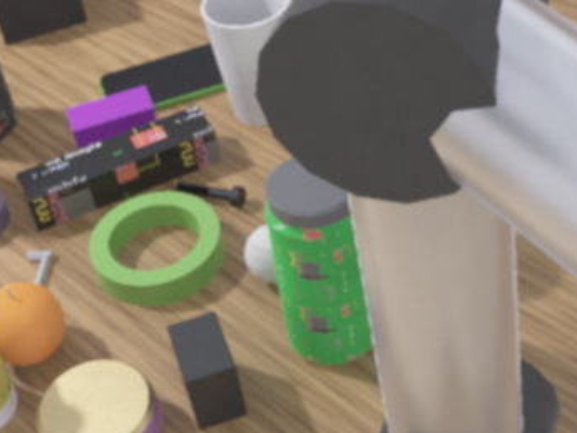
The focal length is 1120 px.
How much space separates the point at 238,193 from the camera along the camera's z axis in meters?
0.93

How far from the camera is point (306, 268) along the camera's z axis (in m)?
0.73

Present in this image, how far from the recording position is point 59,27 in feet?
3.86

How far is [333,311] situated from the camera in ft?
2.50

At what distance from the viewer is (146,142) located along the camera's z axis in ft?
3.15

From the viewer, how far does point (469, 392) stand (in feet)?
1.68

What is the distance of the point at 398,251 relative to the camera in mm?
457

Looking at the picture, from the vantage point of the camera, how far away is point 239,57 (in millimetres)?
956
